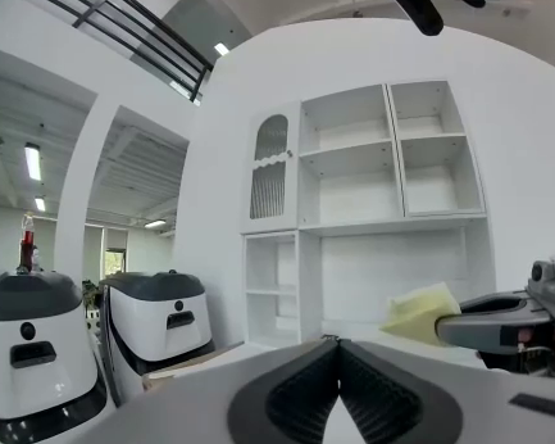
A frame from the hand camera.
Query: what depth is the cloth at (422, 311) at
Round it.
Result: 0.14 m
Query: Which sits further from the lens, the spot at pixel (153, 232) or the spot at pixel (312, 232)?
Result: The spot at pixel (153, 232)
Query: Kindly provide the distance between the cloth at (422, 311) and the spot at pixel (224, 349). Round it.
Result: 1.04 m
